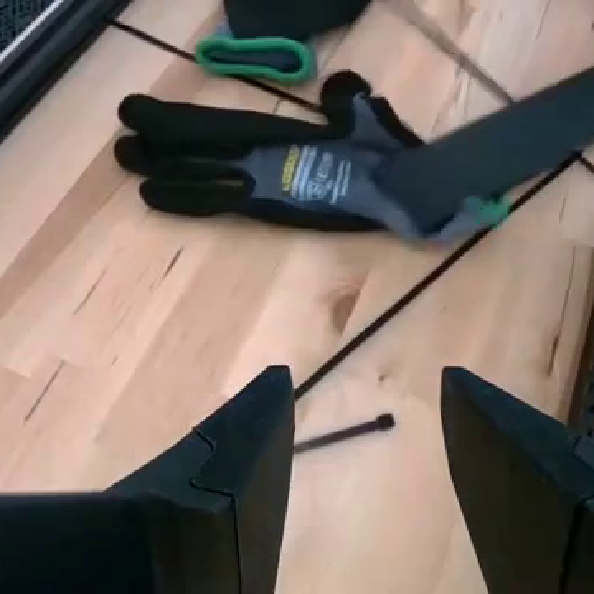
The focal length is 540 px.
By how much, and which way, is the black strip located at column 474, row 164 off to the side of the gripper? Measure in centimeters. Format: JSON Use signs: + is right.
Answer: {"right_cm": 8.0}
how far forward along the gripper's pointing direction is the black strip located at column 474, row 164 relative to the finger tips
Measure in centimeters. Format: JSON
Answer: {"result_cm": 24.1}
